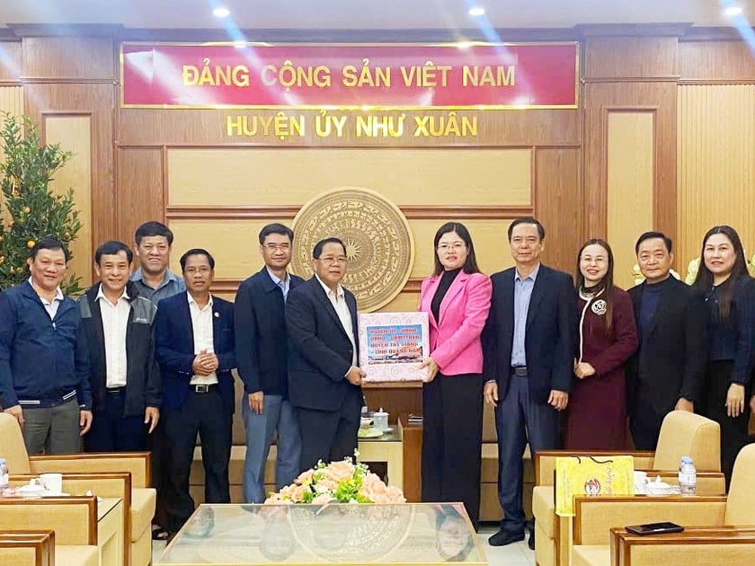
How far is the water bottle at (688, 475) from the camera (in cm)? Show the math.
Edge pixels: (687, 456), (687, 494)
Real size ≈ 14.1 cm
Apparent size = 494 − 456 = 38 px
Focal length ≈ 970 px
Distance = focal length × real size ÷ apparent size = 970 × 14.1 ÷ 38 = 359.9 cm
